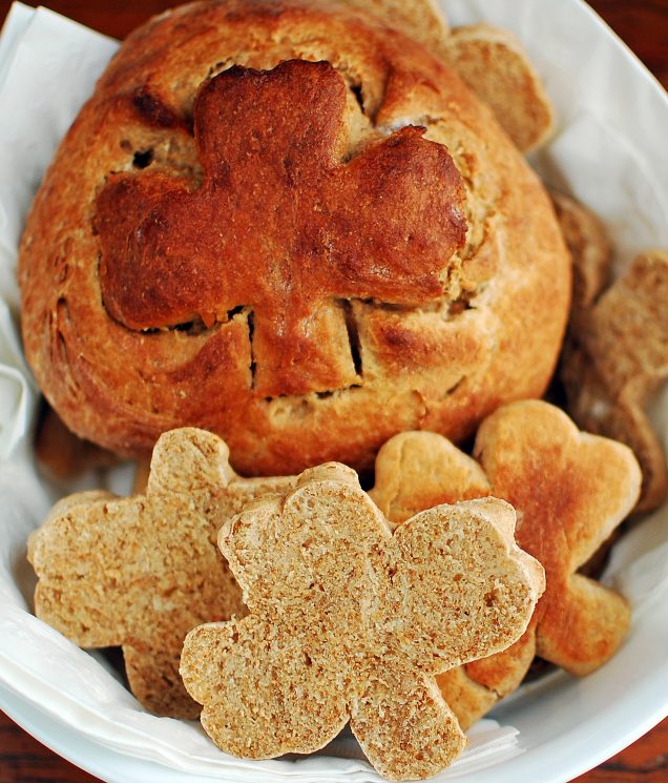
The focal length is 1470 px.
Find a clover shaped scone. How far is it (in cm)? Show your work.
Location: (357, 621)
Edge pixels: (193, 697), (518, 549)
Span in the image = √((518 - 193)² + (697 - 549)²) = 357 px
True span ≈ 8.9 cm
Distance from the camera = focal length × true span / span in the image = 1470 × 8.9 / 357 = 36.6 cm
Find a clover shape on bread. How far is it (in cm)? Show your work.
Location: (282, 224)
Edge pixels: (102, 259), (461, 189)
Span in the image = √((461 - 102)² + (259 - 189)²) = 366 px
True span ≈ 9.5 cm
Distance from the camera = focal length × true span / span in the image = 1470 × 9.5 / 366 = 38.2 cm
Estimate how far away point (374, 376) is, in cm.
38.9
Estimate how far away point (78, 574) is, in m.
0.392
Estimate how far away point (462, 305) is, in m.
0.394
